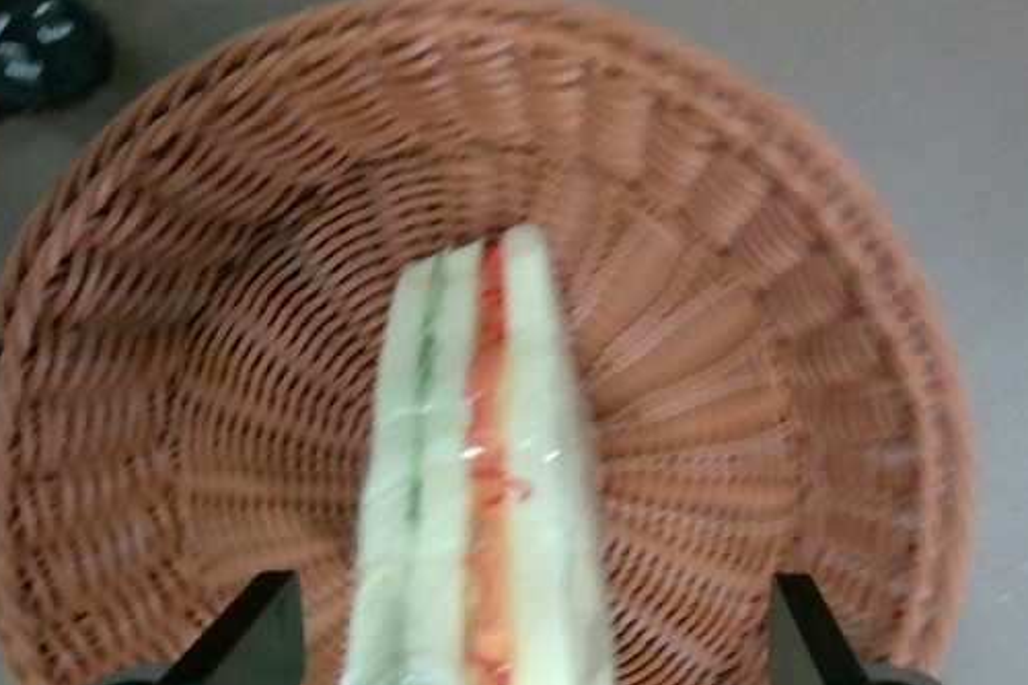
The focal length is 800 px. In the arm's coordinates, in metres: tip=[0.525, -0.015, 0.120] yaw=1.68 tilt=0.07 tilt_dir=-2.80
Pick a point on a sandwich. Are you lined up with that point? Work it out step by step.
Sandwich: pixel (478, 509)
Spot straight below the gripper: (549, 556)
Error right in the picture ~ -0.017 m
Error up in the picture ~ 0.009 m
Picture right, in the arm's axes = (cos(yaw), sin(yaw)) = (cos(1.68), sin(1.68)) = (-0.109, 0.994)
Picture up, in the arm's axes = (-sin(yaw), cos(yaw)) = (-0.994, -0.109)
Move = error right * picture right + error up * picture up = -0.017 * (-0.109, 0.994) + 0.009 * (-0.994, -0.109) = (-0.007, -0.018) m
New position = tip + move = (0.525, -0.015) + (-0.007, -0.018) = (0.518, -0.033) m
Length of the move = sqrt((-0.007)**2 + (-0.018)**2) = 0.019 m
Lined up (within 0.02 m)? 0.019 < 0.02, so yes
